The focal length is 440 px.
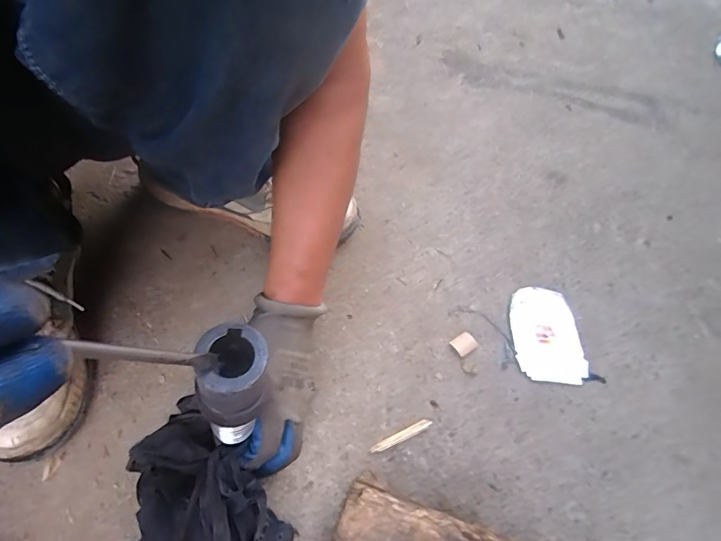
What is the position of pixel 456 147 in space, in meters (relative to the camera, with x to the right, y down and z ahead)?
(0.145, -0.187, 0.669)

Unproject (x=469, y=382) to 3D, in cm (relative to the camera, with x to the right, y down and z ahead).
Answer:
(11.3, 11.6, 46.6)

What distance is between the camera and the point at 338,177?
1.261 ft

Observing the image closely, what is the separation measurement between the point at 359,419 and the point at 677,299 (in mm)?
401

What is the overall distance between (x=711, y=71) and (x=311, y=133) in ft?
2.823

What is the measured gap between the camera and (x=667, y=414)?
46.5 cm

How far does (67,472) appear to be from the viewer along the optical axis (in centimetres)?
38.7

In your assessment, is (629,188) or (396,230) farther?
(629,188)

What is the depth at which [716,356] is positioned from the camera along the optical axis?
50.7cm

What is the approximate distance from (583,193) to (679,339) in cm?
22.3

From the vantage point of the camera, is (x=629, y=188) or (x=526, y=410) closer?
(x=526, y=410)

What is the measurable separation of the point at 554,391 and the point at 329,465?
0.796 feet

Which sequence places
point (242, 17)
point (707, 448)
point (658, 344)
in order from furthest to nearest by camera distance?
point (658, 344) → point (707, 448) → point (242, 17)

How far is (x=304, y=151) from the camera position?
0.373 m

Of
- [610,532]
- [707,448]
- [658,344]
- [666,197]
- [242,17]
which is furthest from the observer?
[666,197]

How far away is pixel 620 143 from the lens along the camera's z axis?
27.45 inches

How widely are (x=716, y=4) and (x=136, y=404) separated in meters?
1.385

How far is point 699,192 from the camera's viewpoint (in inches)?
25.09

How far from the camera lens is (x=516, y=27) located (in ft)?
2.881

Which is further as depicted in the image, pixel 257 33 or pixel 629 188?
pixel 629 188

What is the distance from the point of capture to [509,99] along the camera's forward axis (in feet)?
2.434

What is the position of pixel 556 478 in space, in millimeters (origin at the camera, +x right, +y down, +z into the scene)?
(181, 193, 425)

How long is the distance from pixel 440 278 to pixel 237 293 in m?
0.244
